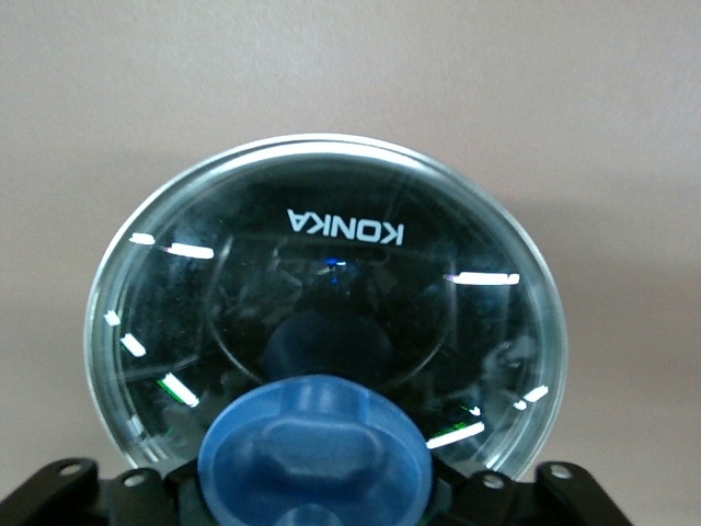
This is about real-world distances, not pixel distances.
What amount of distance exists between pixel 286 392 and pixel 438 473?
0.175 ft

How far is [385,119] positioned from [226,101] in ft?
0.273

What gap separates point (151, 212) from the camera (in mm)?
156

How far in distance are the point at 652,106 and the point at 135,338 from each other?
11.23 inches

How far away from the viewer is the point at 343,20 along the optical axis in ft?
0.687

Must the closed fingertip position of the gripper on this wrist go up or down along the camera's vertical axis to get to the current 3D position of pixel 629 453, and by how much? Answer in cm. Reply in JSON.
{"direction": "down", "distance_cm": 7.6}

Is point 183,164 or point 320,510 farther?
point 183,164

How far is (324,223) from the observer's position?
170mm

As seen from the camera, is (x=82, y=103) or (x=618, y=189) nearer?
(x=82, y=103)

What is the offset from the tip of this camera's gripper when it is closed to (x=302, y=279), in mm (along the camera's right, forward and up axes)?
(-11, 11, 57)

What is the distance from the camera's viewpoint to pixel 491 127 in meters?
0.231

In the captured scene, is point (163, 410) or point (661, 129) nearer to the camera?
point (163, 410)

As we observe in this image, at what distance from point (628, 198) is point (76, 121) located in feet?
1.014

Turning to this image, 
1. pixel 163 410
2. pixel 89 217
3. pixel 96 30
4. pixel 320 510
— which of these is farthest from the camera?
pixel 89 217

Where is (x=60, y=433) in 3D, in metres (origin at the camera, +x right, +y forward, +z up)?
(-0.192, 0.275, -0.108)

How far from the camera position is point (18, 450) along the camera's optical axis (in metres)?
0.277

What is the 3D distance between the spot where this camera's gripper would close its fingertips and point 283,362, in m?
0.032

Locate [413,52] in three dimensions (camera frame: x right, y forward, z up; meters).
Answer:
(0.031, 0.216, 0.111)

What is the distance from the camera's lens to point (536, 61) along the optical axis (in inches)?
8.73

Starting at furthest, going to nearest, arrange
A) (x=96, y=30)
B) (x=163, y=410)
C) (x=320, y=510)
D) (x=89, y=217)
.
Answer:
(x=89, y=217), (x=96, y=30), (x=163, y=410), (x=320, y=510)

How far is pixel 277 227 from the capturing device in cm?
16.9

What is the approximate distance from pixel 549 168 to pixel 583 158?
20mm

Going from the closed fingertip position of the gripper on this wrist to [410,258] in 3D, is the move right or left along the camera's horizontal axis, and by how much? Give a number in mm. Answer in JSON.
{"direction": "right", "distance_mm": 33}

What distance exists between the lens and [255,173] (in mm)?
160

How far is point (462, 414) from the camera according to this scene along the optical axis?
0.177 meters

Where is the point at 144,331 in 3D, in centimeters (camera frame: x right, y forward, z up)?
(-8.3, 16.6, -2.5)

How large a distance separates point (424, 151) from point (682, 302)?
0.201 m
